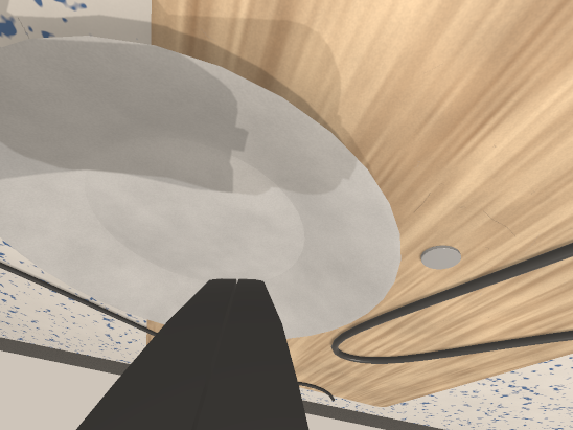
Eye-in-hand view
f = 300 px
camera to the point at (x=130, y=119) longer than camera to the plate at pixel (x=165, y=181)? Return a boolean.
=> false
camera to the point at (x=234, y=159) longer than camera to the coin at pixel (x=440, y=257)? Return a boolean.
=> false
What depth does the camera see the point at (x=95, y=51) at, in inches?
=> 3.1 inches
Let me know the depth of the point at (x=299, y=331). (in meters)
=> 0.202 meters
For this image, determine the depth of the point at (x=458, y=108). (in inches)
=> 3.8 inches
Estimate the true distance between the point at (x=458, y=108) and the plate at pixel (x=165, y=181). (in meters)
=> 0.121 meters
